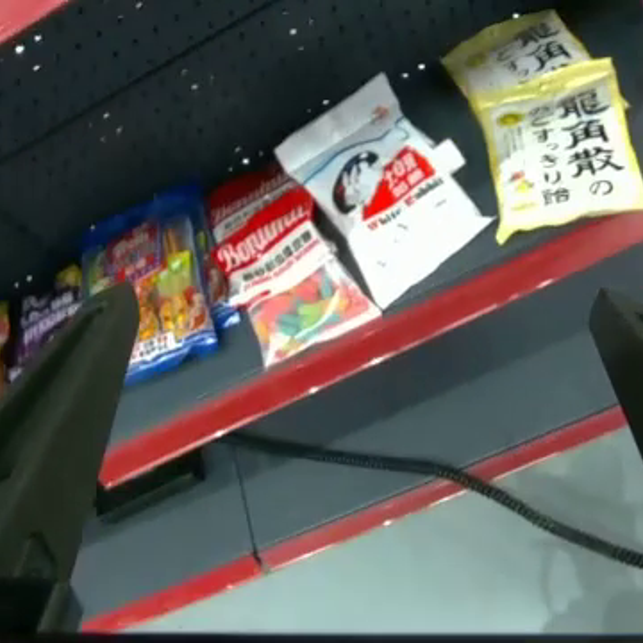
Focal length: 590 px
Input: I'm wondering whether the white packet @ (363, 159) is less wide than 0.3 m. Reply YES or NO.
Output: YES
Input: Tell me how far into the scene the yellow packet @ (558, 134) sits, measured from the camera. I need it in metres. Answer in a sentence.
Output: In this image, the depth of the yellow packet @ (558, 134) is roughly 0.563 m.
